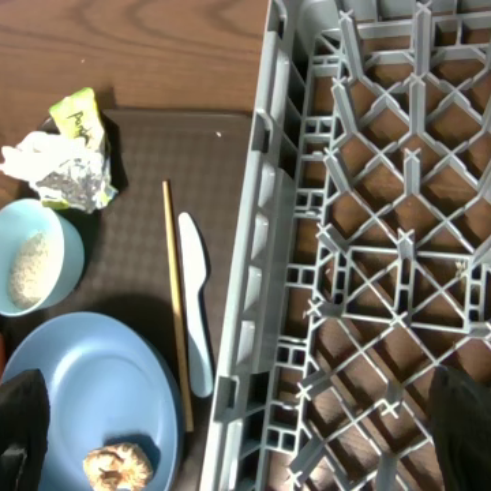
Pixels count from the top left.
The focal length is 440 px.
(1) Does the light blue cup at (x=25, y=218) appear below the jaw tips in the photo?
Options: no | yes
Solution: no
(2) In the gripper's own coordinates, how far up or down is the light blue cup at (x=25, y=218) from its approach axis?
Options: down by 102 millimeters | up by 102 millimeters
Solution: down by 102 millimeters
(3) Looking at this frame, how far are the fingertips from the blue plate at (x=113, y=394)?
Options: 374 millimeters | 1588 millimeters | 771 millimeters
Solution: 374 millimeters
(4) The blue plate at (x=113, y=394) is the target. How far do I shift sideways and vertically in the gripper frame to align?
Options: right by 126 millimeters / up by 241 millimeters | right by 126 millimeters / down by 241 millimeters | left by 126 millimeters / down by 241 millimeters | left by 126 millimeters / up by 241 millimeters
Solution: left by 126 millimeters / down by 241 millimeters
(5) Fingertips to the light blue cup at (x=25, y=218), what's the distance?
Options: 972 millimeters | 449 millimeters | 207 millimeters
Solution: 449 millimeters
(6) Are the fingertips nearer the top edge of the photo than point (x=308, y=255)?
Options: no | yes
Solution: no
